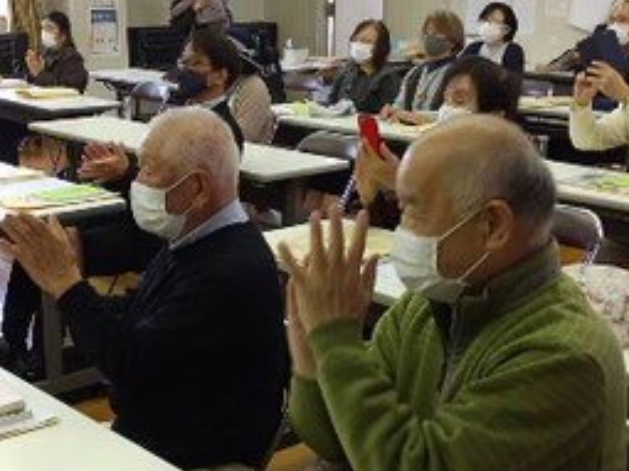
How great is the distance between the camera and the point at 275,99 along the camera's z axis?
7.46m

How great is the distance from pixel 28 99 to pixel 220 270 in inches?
188

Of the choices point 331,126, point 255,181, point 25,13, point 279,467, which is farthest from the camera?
point 25,13

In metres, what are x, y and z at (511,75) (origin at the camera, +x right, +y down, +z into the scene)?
(0.73, -0.60, 3.95)

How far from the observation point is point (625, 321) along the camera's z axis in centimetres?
225

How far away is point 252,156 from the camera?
4.51 metres

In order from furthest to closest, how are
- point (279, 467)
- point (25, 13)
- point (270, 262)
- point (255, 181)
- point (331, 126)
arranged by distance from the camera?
point (25, 13), point (331, 126), point (255, 181), point (279, 467), point (270, 262)

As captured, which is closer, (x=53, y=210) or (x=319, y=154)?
(x=53, y=210)

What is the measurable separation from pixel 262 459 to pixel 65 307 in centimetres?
49

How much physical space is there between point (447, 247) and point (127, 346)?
0.82 metres

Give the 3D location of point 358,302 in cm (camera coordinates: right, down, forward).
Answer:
(6, 9, 139)

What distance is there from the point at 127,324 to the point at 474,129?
974mm

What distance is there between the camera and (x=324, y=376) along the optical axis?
1348 mm

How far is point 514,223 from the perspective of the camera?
138 centimetres

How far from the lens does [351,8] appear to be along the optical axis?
10.5 meters

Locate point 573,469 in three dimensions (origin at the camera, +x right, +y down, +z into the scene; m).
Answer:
(0.31, 0.28, 1.30)

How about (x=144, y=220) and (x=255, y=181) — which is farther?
(x=255, y=181)

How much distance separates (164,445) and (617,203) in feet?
6.78

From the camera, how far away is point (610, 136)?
13.9 feet

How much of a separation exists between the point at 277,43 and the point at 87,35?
7.59 ft

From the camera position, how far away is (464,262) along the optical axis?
4.60 ft

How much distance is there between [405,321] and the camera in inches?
62.9

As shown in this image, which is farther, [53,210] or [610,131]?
[610,131]
